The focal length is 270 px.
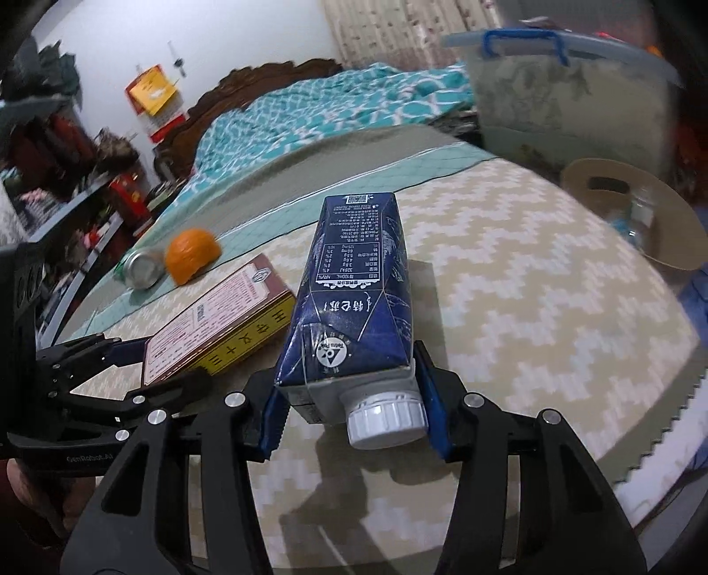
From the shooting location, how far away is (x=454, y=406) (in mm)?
73

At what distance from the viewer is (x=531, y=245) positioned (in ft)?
0.518

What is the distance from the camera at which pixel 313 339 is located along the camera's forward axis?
0.288 feet

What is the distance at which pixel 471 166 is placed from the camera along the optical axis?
0.261 meters

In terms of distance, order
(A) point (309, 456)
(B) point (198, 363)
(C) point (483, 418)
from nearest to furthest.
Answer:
(C) point (483, 418) < (A) point (309, 456) < (B) point (198, 363)

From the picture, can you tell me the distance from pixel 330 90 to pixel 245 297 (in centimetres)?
201.6

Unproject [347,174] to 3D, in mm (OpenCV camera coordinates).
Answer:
(-8, -148, 349)

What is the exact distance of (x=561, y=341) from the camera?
0.356 feet

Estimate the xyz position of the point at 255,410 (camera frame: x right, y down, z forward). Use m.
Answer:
(-0.031, 0.039, 0.075)

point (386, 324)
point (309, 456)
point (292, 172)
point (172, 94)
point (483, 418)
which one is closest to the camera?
point (483, 418)

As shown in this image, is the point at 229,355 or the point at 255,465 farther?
the point at 229,355

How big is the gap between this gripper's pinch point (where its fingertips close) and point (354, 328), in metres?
0.046

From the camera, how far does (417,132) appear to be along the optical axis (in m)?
0.407

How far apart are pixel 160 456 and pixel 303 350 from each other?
57mm

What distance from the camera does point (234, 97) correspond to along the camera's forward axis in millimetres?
1667

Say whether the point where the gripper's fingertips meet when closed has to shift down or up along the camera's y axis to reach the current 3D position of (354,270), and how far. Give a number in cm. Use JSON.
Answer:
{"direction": "up", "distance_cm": 4.2}

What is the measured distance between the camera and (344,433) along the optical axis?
0.116m

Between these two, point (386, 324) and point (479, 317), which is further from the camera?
point (479, 317)

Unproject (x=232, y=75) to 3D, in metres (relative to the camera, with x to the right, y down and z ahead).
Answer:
(-0.985, -1.698, 1.572)

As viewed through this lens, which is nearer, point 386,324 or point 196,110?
point 386,324

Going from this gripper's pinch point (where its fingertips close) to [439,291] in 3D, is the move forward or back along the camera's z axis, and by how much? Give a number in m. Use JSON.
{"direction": "forward", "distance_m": 0.030}

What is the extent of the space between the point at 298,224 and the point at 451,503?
10.65 inches

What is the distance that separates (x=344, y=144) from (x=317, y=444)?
0.482 metres

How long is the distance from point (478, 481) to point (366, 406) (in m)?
0.043

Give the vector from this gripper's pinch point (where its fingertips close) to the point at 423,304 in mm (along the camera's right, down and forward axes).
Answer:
(40, -25, 27)

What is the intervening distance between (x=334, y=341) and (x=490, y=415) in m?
0.054

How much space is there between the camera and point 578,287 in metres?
0.123
